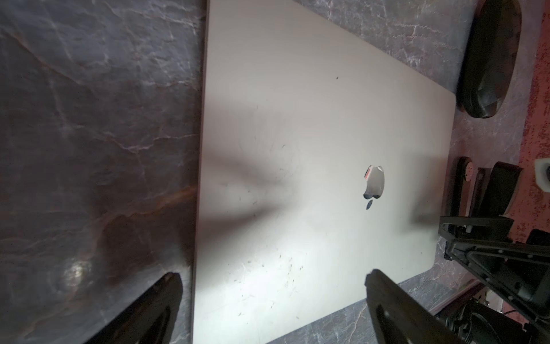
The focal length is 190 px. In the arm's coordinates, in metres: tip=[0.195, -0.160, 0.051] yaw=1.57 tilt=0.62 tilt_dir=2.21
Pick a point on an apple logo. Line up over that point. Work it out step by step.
Apple logo: at (375, 172)
Going straight down, the gripper lands at: (247, 249)
Gap right in the image ≈ 0.124 m
Gap up in the image ≈ 0.039 m
Image right, in the arm's axes = (cos(yaw), sin(yaw)) = (cos(1.57), sin(1.57)) = (0.001, 1.000)
Image up, in the arm's axes = (-sin(yaw), cos(yaw)) = (-1.000, 0.001)
Move = gap right × image right + gap up × image up = 0.124 × (0.001, 1.000) + 0.039 × (-1.000, 0.001) = (-0.039, 0.124) m
New position = tip + move = (0.195, -0.160) + (-0.039, 0.124) = (0.156, -0.036) m
Length of the move = √((-0.039)² + 0.124²) = 0.130 m
Lined up already (within 0.02 m)? 0.130 ≥ 0.02, so no
